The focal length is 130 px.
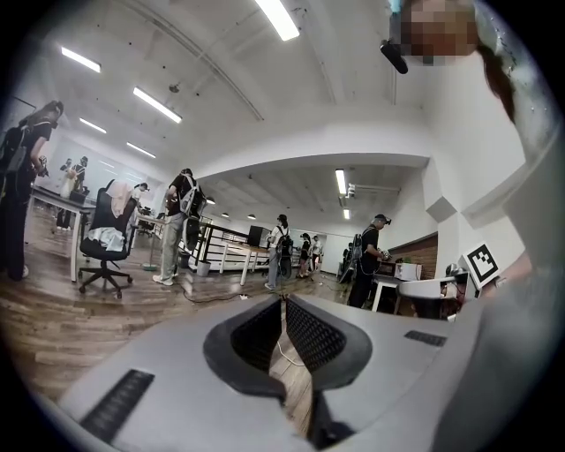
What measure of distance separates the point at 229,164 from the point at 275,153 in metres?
1.16

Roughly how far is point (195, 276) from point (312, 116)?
3417 millimetres

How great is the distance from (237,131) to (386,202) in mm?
5033

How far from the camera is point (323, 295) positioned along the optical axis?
2.82m

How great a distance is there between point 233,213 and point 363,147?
694.7 centimetres

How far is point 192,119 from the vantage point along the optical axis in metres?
2.55

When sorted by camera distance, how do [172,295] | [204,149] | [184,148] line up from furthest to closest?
1. [184,148]
2. [204,149]
3. [172,295]

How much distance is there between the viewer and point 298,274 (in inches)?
168.61

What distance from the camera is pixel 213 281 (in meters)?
2.16

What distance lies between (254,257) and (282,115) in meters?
3.62

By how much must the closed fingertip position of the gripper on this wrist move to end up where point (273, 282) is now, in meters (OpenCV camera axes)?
(-0.204, 1.039, 2.445)

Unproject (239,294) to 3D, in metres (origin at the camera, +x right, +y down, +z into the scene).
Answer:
(-0.692, 1.067, 1.941)

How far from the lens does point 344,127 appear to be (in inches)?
57.91

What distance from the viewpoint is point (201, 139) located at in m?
3.44

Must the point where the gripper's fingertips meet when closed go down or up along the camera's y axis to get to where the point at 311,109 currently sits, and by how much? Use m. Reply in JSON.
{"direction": "up", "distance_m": 2.115}

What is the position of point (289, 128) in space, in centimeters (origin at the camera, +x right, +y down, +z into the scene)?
(10.5, -170.2, 195.9)

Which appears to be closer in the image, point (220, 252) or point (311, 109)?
point (311, 109)

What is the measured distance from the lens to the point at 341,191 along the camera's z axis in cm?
366.9

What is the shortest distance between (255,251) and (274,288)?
912mm

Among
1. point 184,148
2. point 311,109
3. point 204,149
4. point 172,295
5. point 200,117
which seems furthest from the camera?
point 184,148

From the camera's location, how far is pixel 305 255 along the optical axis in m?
4.16

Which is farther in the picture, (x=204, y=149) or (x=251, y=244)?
(x=204, y=149)

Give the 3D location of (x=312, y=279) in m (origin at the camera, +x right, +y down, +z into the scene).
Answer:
(1.002, 1.782, 4.353)

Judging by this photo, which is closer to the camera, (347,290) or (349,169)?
(349,169)

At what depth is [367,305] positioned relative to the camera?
2.36m

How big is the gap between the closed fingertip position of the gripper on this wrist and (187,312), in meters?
1.61

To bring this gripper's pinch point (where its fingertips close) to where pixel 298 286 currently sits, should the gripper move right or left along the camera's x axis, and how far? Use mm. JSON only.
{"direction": "right", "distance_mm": 396}
